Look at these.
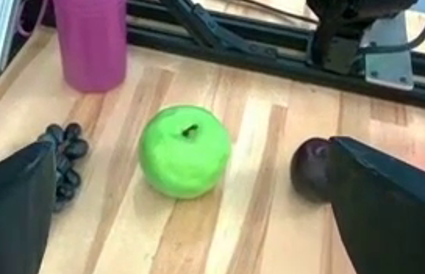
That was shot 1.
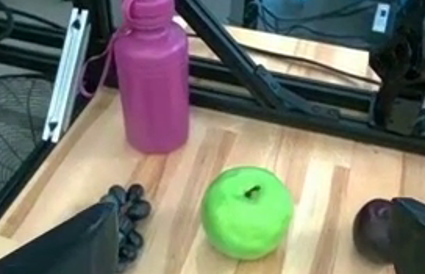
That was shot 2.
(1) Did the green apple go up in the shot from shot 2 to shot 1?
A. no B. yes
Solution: B
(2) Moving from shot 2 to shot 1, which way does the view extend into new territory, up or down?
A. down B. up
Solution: A
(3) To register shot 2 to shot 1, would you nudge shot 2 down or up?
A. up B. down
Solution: A
